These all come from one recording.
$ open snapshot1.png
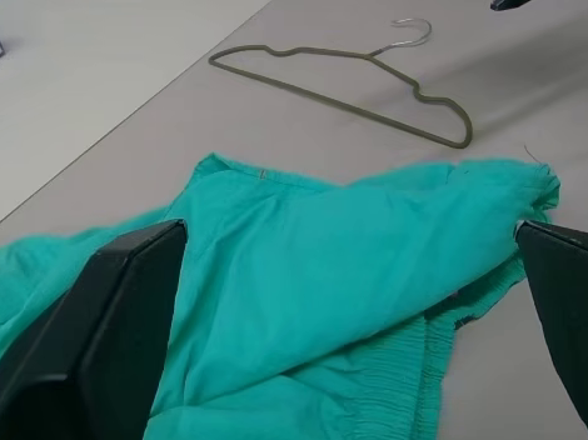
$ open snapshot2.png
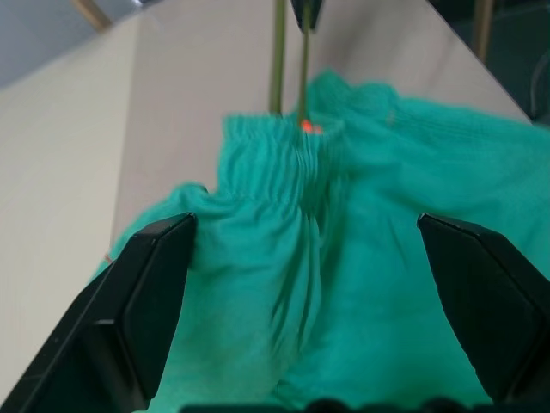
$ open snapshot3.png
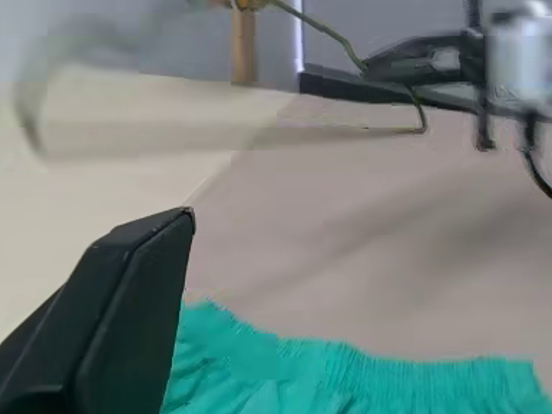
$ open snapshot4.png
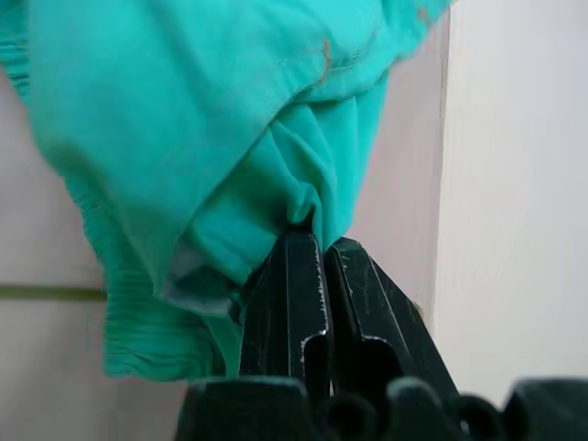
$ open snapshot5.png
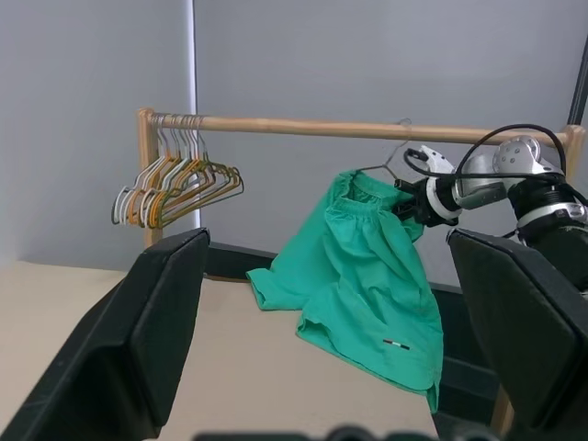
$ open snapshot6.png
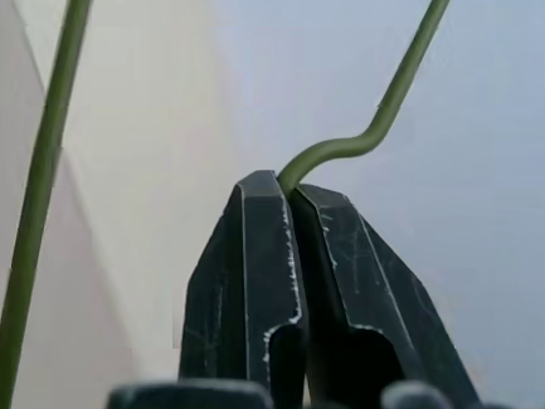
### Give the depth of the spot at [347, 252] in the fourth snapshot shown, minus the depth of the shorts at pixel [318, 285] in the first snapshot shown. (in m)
-0.164 meters.

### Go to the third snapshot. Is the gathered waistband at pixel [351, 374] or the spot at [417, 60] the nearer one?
The gathered waistband at pixel [351, 374].

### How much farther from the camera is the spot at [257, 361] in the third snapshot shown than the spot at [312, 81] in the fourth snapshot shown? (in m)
0.243 meters.

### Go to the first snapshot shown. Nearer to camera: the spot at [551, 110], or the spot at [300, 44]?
The spot at [551, 110].

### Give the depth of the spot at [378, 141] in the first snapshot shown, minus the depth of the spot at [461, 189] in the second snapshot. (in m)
0.157 meters.

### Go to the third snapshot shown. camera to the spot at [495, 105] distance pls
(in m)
About 0.372 meters.

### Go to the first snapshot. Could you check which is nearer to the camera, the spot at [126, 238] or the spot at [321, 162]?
The spot at [126, 238].

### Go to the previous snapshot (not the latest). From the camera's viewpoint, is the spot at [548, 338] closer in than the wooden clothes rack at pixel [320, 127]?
Yes.

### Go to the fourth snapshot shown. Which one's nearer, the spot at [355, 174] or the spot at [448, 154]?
The spot at [355, 174].

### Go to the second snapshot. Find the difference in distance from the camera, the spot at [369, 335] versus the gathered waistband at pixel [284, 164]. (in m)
About 0.075 meters.

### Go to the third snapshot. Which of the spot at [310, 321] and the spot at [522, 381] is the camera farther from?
The spot at [310, 321].

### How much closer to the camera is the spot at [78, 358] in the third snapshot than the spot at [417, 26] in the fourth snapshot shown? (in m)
0.065 meters.

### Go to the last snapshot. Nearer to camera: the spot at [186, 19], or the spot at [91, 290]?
The spot at [91, 290].

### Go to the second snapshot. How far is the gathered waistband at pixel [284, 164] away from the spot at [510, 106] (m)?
About 0.220 meters.

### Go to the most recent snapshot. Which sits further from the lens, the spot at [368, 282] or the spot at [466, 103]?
The spot at [466, 103].

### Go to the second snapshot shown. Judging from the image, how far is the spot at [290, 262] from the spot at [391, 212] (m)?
About 0.132 meters.

